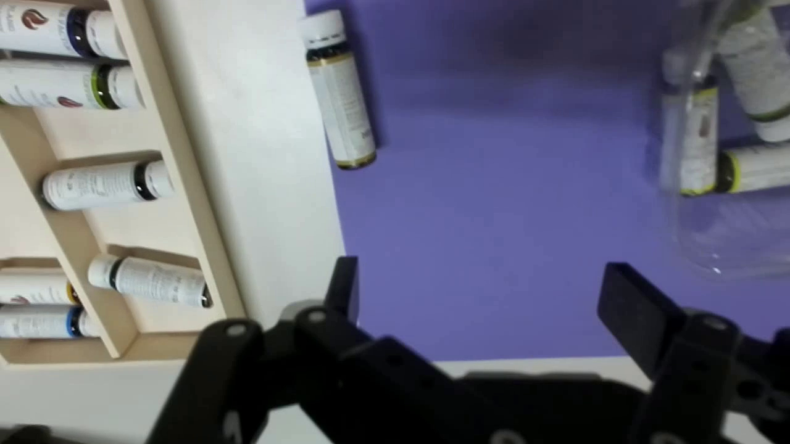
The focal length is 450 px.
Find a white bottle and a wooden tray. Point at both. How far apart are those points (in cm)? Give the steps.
White bottle: at (141, 278), depth ≈ 29.3 cm
Wooden tray: at (163, 230), depth ≈ 29.7 cm
Difference in the image plane ≈ 3.3 cm
Depth difference = 29.7 - 29.3 = 0.4 cm
Straight-line distance = √(difference in the image plane² + depth difference²) = √(3.3² + 0.4²) = 3.3 cm
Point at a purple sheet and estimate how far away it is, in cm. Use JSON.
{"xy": [503, 198], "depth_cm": 28.2}
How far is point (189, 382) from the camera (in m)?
0.090
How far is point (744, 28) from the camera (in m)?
0.212
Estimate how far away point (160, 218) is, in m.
0.293
